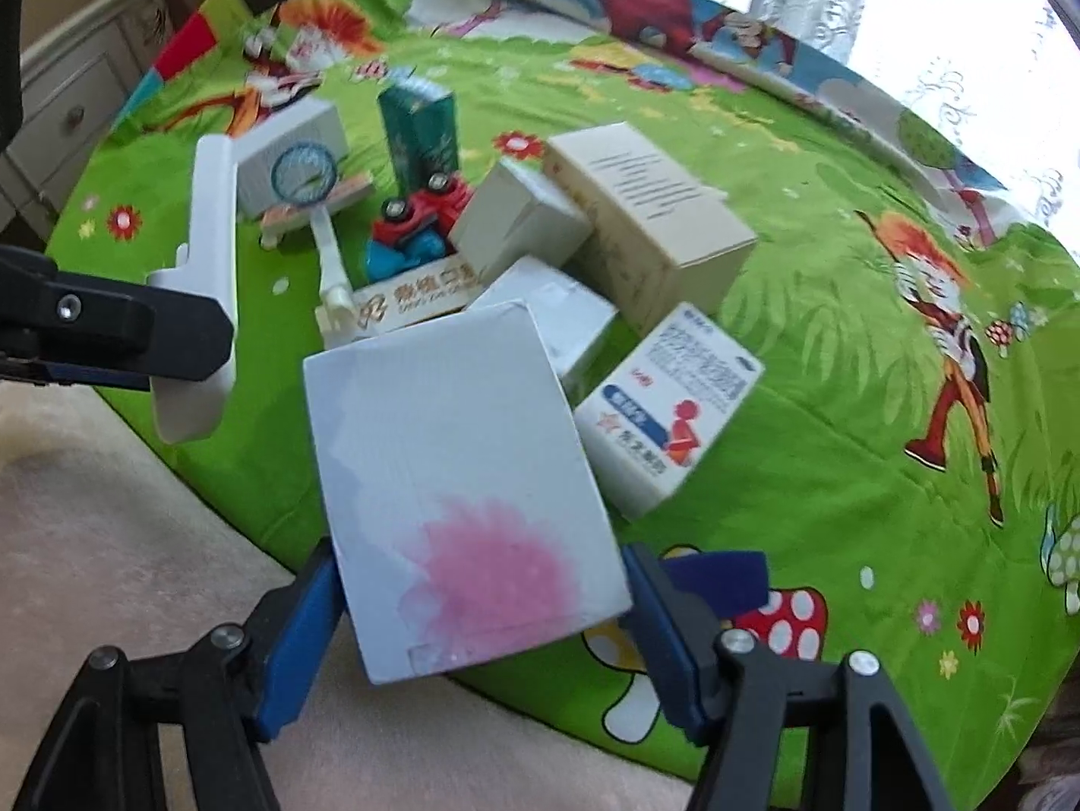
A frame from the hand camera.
Prompt: When sorting by increasing size, is it an error if the white box near (x=475, y=546) comes later than the pink blotch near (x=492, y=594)?
Response: no

Prompt: Is it a mistake to try to cover the pink blotch with a cloth cut exactly to the outline of the white box near (x=475, y=546)?
Response: no

